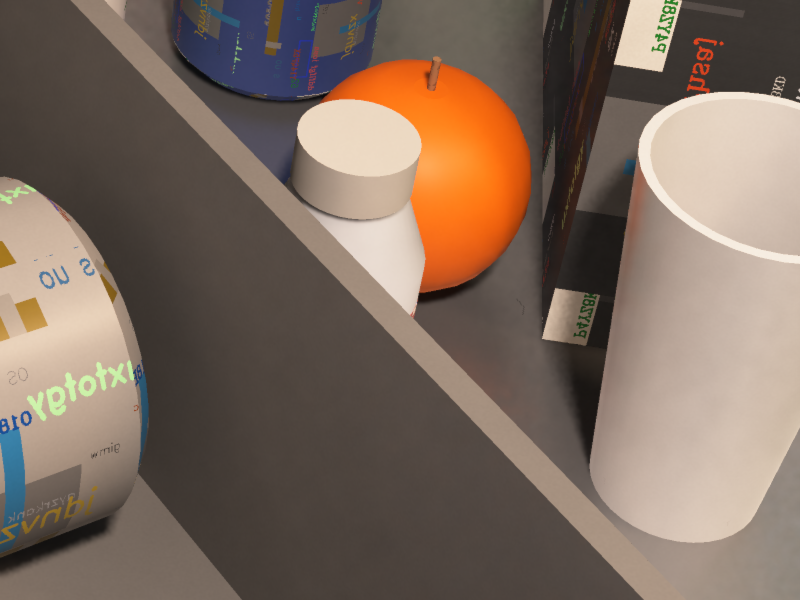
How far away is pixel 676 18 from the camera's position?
0.644 m

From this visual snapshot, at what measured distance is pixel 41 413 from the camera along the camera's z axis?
0.565 metres

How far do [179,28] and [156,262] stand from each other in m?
0.196

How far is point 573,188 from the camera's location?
69.8cm

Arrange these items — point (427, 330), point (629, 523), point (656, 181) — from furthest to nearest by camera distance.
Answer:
point (427, 330) → point (629, 523) → point (656, 181)

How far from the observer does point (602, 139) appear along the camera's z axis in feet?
2.200

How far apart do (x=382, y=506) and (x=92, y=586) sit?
0.101 meters

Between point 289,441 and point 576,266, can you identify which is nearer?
point 289,441

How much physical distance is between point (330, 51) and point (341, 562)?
24.3cm

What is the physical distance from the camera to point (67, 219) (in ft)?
1.923

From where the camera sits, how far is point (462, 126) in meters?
0.688

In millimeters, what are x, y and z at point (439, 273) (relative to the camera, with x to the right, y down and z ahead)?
(11, -7, 698)

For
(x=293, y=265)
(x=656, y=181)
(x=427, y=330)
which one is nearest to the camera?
(x=293, y=265)

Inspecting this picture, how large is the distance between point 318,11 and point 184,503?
0.193 meters

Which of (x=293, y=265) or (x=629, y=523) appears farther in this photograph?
(x=629, y=523)

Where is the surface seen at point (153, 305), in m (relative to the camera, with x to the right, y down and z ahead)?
(-0.061, 0.001, 0.613)

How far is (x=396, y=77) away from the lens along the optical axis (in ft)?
2.292

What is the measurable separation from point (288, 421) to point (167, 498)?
0.076m

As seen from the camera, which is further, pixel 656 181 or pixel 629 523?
pixel 629 523

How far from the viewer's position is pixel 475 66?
0.818m

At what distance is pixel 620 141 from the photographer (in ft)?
2.200

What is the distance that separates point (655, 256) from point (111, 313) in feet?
0.442

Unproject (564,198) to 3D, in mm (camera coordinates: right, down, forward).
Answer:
(48, -29, 715)
